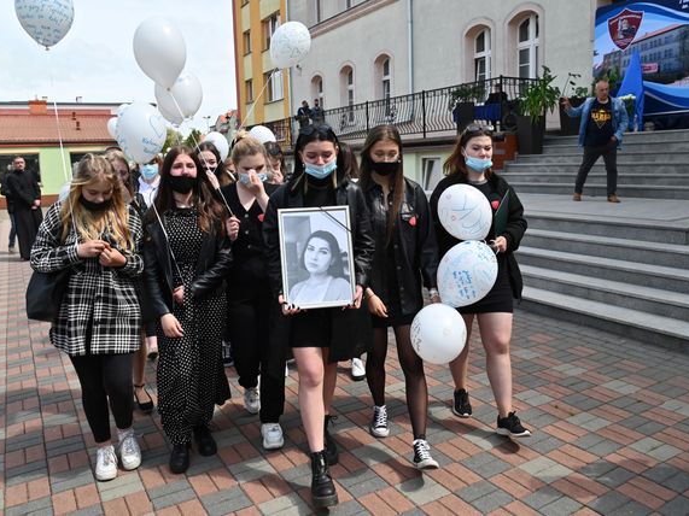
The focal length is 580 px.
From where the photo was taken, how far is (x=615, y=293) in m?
5.80

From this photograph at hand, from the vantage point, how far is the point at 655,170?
942 centimetres

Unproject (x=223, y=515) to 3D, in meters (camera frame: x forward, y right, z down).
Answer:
(2.91, -0.61, 1.29)

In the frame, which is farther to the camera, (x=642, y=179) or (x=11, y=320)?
(x=642, y=179)

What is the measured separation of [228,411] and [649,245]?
15.4 ft

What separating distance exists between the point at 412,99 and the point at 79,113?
27124 millimetres

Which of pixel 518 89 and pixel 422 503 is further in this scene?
pixel 518 89

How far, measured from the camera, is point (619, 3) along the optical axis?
11967 mm

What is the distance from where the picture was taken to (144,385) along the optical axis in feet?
15.0

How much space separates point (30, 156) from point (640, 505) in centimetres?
3422

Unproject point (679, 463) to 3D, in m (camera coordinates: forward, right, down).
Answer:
(3.26, 1.87, 1.15)

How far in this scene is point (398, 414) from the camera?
4.04m

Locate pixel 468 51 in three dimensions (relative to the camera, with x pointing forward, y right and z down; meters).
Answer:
(16.80, 3.58, -5.96)

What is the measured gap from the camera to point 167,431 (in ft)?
11.3

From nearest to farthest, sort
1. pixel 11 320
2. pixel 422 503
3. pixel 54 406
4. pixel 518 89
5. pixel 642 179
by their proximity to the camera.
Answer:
pixel 422 503 < pixel 54 406 < pixel 11 320 < pixel 642 179 < pixel 518 89

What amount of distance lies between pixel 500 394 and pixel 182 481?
1.92 metres

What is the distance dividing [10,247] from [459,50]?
12987 mm

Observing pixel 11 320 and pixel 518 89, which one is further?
pixel 518 89

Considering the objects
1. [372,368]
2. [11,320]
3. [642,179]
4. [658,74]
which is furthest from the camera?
[658,74]

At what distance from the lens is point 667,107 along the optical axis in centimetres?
1115

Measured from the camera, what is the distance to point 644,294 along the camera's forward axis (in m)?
5.57

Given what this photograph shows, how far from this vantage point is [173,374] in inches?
134

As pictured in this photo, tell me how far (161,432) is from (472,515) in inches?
84.3
